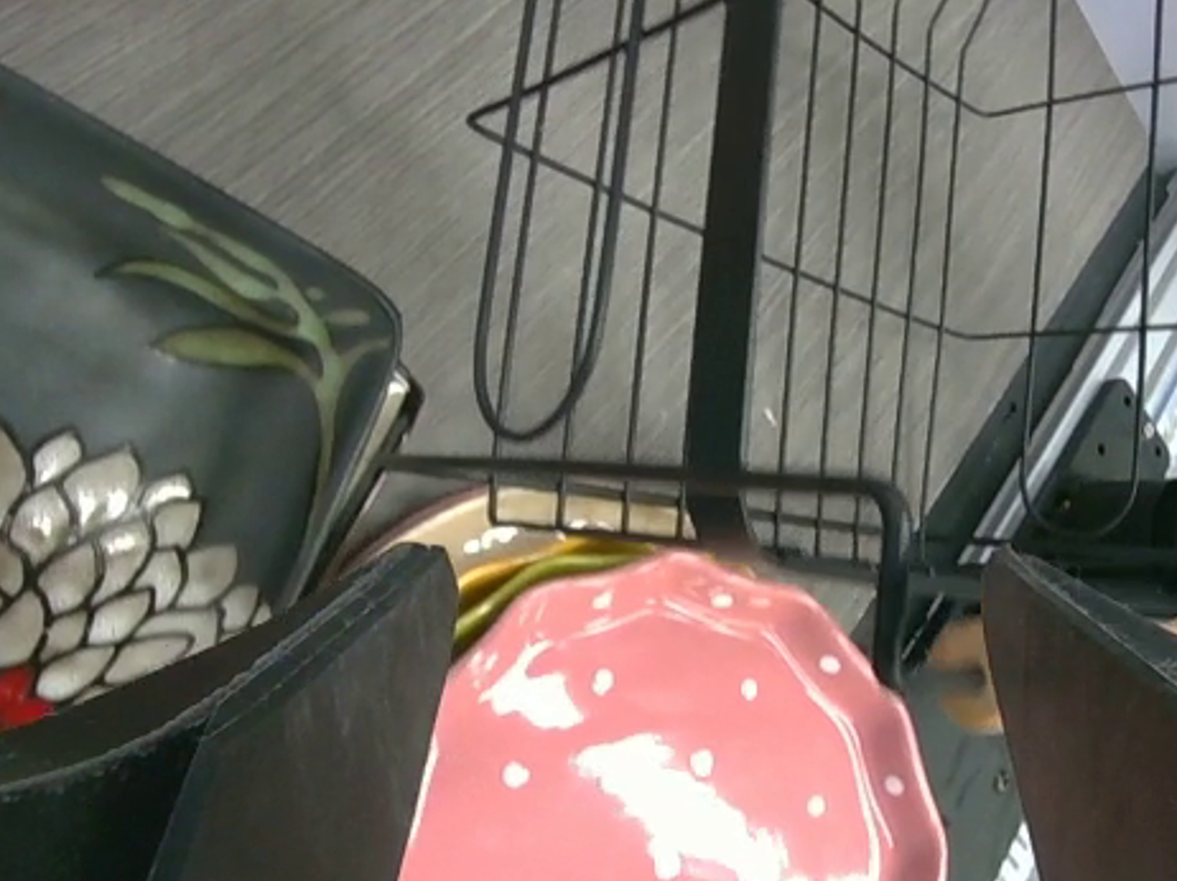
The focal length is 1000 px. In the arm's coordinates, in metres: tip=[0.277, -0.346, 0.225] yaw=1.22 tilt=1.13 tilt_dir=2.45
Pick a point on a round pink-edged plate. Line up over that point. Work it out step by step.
Round pink-edged plate: pixel (676, 846)
Going straight down, the gripper lands at: (344, 584)
Error right in the image ≈ 0.087 m
Error up in the image ≈ -0.081 m
Image right, in the arm's axes = (cos(yaw), sin(yaw)) = (cos(1.22), sin(1.22)) = (0.344, 0.939)
Image up, in the arm's axes = (-sin(yaw), cos(yaw)) = (-0.939, 0.344)
Move = error right × image right + error up × image up = 0.087 × (0.344, 0.939) + (-0.081) × (-0.939, 0.344) = (0.106, 0.054) m
Target = tip + move = (0.277, -0.346) + (0.106, 0.054) = (0.383, -0.292) m
Distance to move = √(0.106² + 0.054²) = 0.119 m
Lined up already (within 0.02 m)? 0.119 ≥ 0.02, so no
